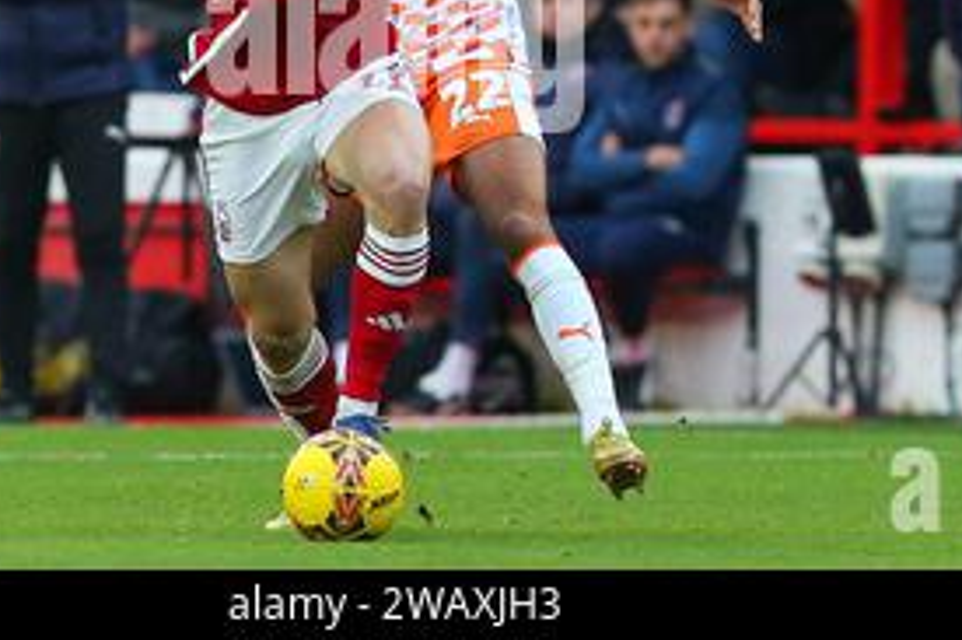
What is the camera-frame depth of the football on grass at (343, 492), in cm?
1096.9
